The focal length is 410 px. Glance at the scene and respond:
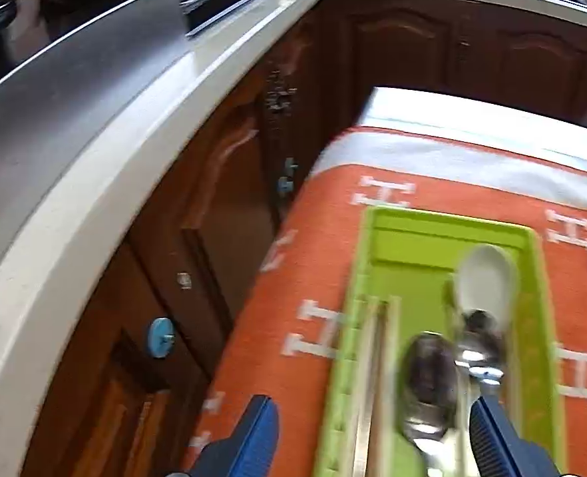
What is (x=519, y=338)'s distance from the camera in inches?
8.80

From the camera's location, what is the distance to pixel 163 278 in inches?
14.40

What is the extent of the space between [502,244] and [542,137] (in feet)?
0.87

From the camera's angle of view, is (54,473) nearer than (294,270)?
Yes

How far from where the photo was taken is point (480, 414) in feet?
0.31

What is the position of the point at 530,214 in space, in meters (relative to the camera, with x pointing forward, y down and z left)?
(0.323, -0.027, -0.209)

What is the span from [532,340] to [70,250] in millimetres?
277

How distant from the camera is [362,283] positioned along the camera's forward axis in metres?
0.24

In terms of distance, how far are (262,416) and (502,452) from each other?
6.4 cm

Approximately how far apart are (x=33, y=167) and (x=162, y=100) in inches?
5.14

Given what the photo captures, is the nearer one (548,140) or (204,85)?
(204,85)

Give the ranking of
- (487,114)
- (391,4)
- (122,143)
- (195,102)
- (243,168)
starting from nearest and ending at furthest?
1. (122,143)
2. (195,102)
3. (487,114)
4. (243,168)
5. (391,4)

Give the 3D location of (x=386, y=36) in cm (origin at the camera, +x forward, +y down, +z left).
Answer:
(89.5, -49.9, -20.1)

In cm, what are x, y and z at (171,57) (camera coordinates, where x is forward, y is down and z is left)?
(39.7, -19.5, 13.6)

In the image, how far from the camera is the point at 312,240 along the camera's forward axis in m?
0.33

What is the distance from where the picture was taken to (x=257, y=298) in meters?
0.30

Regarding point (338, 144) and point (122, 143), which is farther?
point (338, 144)

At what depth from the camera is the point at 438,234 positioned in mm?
273

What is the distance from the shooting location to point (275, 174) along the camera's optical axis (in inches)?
27.23

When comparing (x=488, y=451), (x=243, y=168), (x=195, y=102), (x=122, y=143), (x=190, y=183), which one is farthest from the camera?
(x=243, y=168)

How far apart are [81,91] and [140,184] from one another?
0.10 meters

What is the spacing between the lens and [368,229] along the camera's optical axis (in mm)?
263

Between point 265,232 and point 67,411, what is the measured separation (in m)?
0.47
